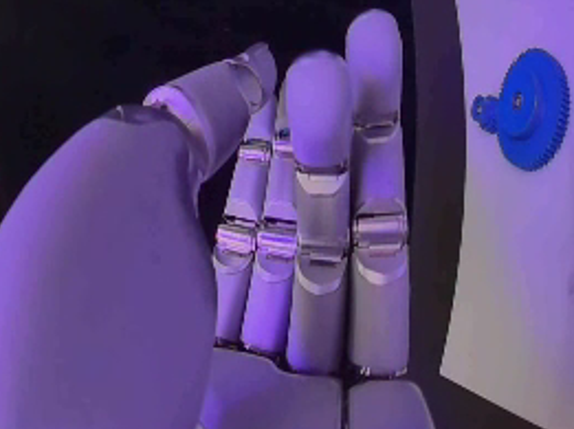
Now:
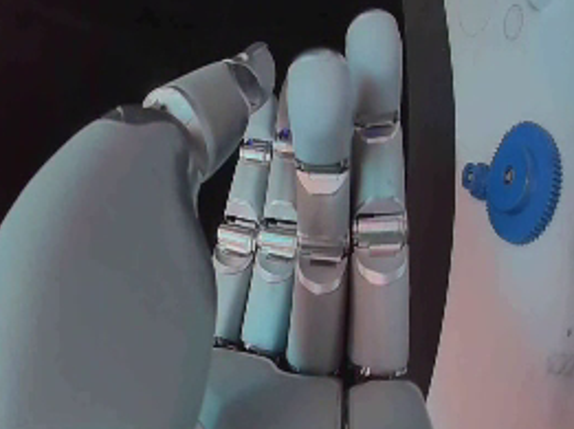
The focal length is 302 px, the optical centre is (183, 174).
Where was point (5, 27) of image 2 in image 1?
[7, 12]
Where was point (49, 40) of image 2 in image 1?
[52, 20]
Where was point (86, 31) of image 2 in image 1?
[89, 8]
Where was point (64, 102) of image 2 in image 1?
[70, 78]
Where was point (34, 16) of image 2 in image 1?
out of view
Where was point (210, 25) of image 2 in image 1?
out of view
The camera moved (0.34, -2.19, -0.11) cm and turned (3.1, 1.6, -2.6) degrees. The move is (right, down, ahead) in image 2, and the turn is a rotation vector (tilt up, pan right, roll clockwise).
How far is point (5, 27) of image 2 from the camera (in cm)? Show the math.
Same point in image 1: (7, 12)
Lens distortion: too large to triangulate
Estimated depth ≈ 87.6 cm
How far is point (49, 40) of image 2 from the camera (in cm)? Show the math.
Same point in image 1: (52, 20)
Lens distortion: too large to triangulate
Estimated depth ≈ 80.3 cm
